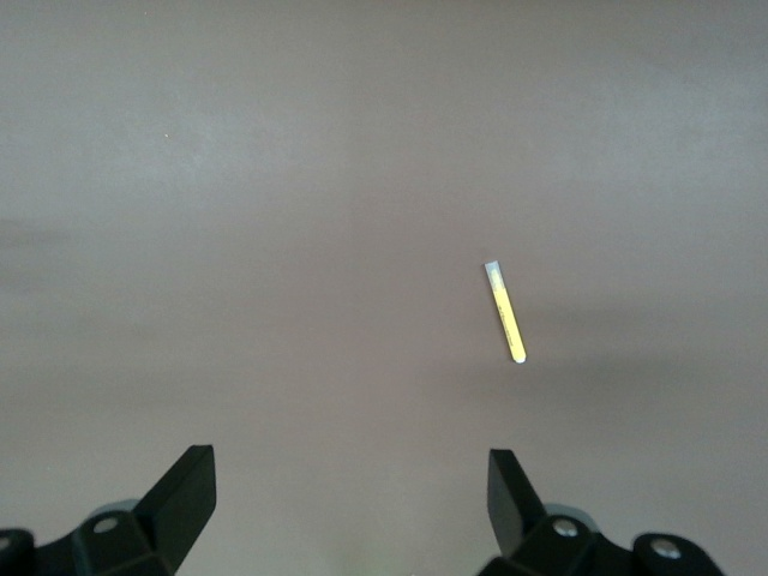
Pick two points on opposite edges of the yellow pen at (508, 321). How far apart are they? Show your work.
Physical size ≈ 13.5 cm
Endpoints: (490, 261), (521, 362)
Apparent size = sqrt((521 - 490)^2 + (362 - 261)^2) = 106 px
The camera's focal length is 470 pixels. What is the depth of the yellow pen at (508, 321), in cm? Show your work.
Depth = focal length * physical size / apparent size = 470 * 13.5 / 106 = 59.9 cm
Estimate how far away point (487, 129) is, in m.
0.539
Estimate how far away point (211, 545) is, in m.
0.636
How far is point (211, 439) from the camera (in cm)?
60.8
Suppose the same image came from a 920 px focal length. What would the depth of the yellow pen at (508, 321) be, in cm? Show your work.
Depth = focal length * physical size / apparent size = 920 * 13.5 / 106 = 117.2 cm
